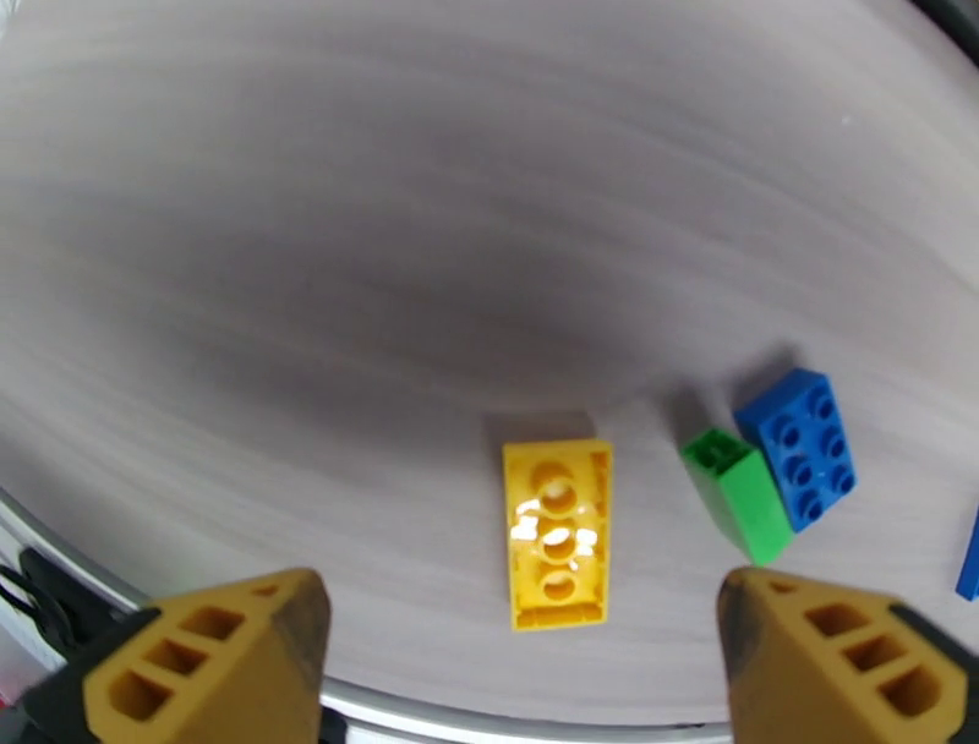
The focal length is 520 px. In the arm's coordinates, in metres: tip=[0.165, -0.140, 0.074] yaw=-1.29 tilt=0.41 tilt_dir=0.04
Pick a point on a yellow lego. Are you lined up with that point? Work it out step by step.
Yellow lego: pixel (558, 481)
Where the gripper would land: (496, 492)
Offset right in the picture ~ 0.017 m
Offset up in the picture ~ 0.008 m
Picture right, in the arm's axes = (cos(yaw), sin(yaw)) = (cos(-1.29), sin(-1.29)) = (0.277, -0.961)
Picture up, in the arm's axes = (-sin(yaw), cos(yaw)) = (0.961, 0.277)
Move = offset right * picture right + offset up * picture up = 0.017 * (0.277, -0.961) + 0.008 * (0.961, 0.277) = (0.012, -0.014) m
New position = tip + move = (0.165, -0.140) + (0.012, -0.014) = (0.177, -0.154) m
Length of the move = sqrt(0.012**2 + (-0.014)**2) = 0.018 m
Lined up (within 0.02 m)? 0.018 < 0.02, so yes
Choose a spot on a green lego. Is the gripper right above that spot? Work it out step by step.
Green lego: pixel (728, 469)
Where the gripper would land: (496, 492)
Offset right in the picture ~ 0.067 m
Offset up in the picture ~ 0.011 m
Picture right, in the arm's axes = (cos(yaw), sin(yaw)) = (cos(-1.29), sin(-1.29)) = (0.277, -0.961)
Picture up, in the arm's axes = (-sin(yaw), cos(yaw)) = (0.961, 0.277)
Move = offset right * picture right + offset up * picture up = 0.067 * (0.277, -0.961) + 0.011 * (0.961, 0.277) = (0.029, -0.061) m
New position = tip + move = (0.165, -0.140) + (0.029, -0.061) = (0.194, -0.201) m
Length of the move = sqrt(0.029**2 + (-0.061)**2) = 0.068 m
Lined up (within 0.02 m)? 0.068 >= 0.02, so no
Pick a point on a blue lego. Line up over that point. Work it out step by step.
Blue lego: pixel (793, 422)
Where the gripper would land: (496, 492)
Offset right in the picture ~ 0.091 m
Offset up in the picture ~ 0.024 m
Picture right, in the arm's axes = (cos(yaw), sin(yaw)) = (cos(-1.29), sin(-1.29)) = (0.277, -0.961)
Picture up, in the arm's axes = (-sin(yaw), cos(yaw)) = (0.961, 0.277)
Move = offset right * picture right + offset up * picture up = 0.091 * (0.277, -0.961) + 0.024 * (0.961, 0.277) = (0.048, -0.081) m
New position = tip + move = (0.165, -0.140) + (0.048, -0.081) = (0.213, -0.221) m
Length of the move = sqrt(0.048**2 + (-0.081)**2) = 0.094 m
Lined up to begin with (within 0.02 m)? 0.094 >= 0.02, so no
